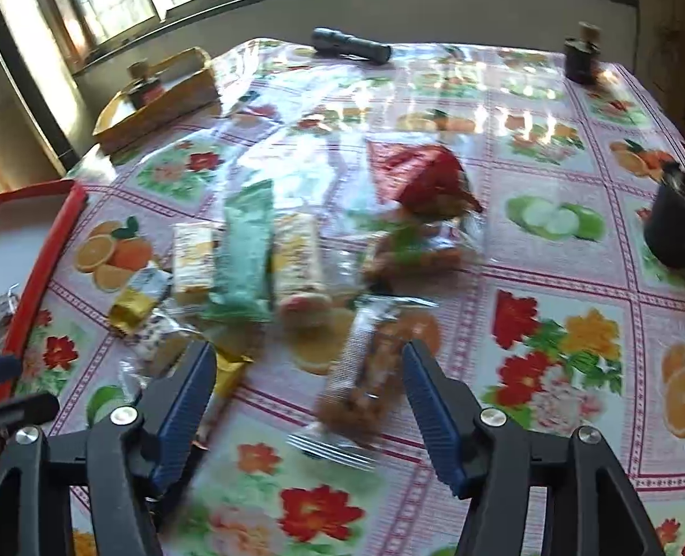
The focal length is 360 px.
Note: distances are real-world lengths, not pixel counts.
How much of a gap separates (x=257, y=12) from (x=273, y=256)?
51.71 inches

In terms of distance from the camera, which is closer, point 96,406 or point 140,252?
point 96,406

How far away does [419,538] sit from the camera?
0.13m

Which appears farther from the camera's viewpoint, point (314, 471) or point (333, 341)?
point (333, 341)

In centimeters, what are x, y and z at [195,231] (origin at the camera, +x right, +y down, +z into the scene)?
(-11.9, -3.7, 26.9)

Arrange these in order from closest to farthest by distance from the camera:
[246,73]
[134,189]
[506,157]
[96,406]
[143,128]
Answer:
[96,406] < [506,157] < [134,189] < [143,128] < [246,73]

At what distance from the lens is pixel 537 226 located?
23.6 centimetres

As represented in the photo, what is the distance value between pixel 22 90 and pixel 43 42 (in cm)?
28.8

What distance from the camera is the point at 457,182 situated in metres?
0.24

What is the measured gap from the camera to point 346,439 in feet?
0.57

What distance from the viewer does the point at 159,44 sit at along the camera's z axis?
1223 millimetres

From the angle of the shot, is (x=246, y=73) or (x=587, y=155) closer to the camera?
(x=587, y=155)

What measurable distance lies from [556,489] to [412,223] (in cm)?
20.1

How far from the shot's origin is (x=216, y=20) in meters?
1.10

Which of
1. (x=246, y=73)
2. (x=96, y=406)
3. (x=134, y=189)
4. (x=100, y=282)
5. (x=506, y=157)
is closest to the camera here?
(x=96, y=406)

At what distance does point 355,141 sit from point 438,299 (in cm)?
20.4

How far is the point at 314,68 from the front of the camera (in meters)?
0.48

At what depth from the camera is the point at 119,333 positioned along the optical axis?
0.24m

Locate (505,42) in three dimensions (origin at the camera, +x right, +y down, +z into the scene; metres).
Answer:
(0.575, -0.771, 0.910)

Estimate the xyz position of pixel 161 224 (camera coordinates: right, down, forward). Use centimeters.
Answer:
(-17.0, -5.0, 30.1)

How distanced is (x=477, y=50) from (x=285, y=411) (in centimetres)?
59.4

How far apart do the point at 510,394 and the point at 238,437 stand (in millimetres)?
151

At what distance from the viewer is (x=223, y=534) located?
144mm
